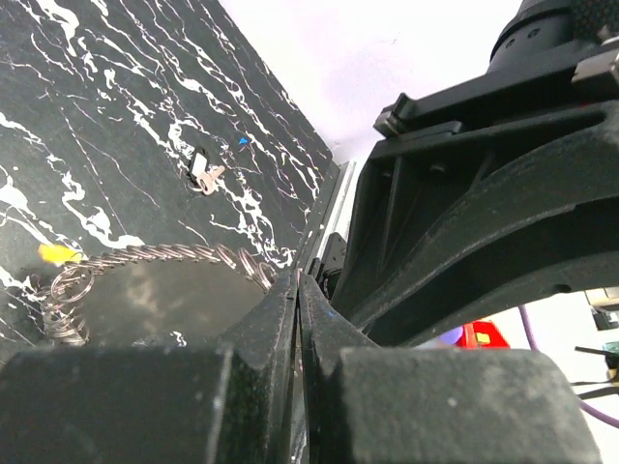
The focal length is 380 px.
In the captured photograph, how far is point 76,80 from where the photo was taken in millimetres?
334

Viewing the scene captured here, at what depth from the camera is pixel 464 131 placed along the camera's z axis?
13.1 cm

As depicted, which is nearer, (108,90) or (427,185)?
(427,185)

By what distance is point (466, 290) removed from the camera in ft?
0.453

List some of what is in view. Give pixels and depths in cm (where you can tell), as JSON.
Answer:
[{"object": "yellow tag", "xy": [55, 253], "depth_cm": 27.9}, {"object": "keyring", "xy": [207, 180]}]

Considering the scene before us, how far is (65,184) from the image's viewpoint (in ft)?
0.983

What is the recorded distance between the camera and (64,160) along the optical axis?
0.304 meters

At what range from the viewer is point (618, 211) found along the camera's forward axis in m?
0.106

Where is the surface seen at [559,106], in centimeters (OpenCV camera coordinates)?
(7.3, -3.7, 10.7)

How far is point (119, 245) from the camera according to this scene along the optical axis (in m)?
0.319

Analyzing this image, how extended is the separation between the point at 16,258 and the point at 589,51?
1.058ft

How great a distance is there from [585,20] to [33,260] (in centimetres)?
33.0

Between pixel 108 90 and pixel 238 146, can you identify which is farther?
pixel 238 146

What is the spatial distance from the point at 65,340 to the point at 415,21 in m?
0.556

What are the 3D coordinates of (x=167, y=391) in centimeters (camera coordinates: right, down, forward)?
(-1.1, 1.3, 3.1)

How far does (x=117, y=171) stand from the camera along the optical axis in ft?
1.110

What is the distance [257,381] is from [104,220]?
0.318 metres

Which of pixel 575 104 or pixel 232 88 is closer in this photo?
pixel 575 104
